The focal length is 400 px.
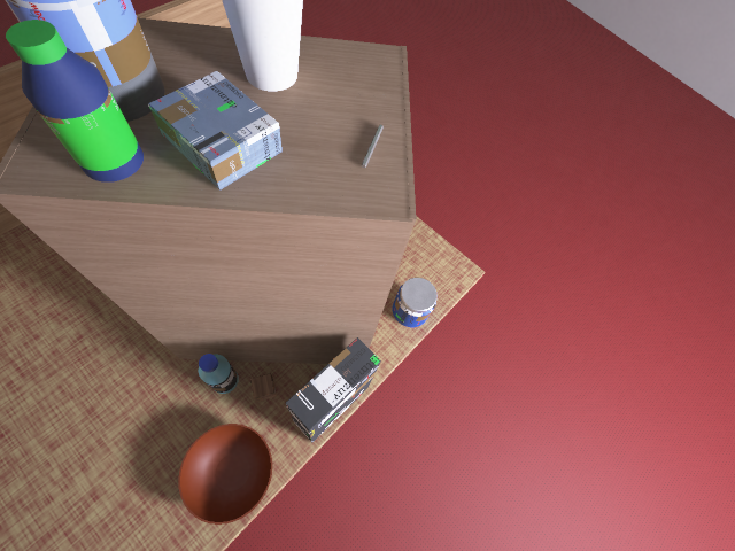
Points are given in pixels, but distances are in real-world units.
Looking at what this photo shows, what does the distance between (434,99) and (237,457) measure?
219.3cm

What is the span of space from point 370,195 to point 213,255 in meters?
0.189

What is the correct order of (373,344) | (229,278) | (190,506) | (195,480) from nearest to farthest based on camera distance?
(229,278), (190,506), (195,480), (373,344)

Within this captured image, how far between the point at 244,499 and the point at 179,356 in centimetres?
30.0

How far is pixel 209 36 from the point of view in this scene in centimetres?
47.5

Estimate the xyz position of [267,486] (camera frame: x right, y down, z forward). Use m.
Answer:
(-0.173, 0.362, 0.686)

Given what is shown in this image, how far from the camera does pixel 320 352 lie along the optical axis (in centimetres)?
77.5

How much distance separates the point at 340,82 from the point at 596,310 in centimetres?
175.0

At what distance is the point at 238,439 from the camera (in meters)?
0.750

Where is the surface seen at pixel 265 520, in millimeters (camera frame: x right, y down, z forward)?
(-333, 802, 1307)

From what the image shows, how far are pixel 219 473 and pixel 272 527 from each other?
73.1 cm

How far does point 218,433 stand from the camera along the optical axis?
73.4cm

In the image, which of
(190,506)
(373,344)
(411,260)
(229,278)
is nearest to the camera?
(229,278)

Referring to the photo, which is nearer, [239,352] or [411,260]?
[239,352]

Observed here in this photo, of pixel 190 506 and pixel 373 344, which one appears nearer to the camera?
pixel 190 506

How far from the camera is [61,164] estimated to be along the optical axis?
0.370 m

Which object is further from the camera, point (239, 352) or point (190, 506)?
point (239, 352)

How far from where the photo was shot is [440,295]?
3.119 ft

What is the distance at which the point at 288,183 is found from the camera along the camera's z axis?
0.388 metres

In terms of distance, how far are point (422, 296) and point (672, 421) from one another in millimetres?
1451

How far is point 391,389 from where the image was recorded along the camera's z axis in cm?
154.3

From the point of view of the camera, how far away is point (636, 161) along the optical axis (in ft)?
7.458

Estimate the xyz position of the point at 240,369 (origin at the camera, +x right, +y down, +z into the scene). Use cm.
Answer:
(-26.2, 19.3, 82.5)
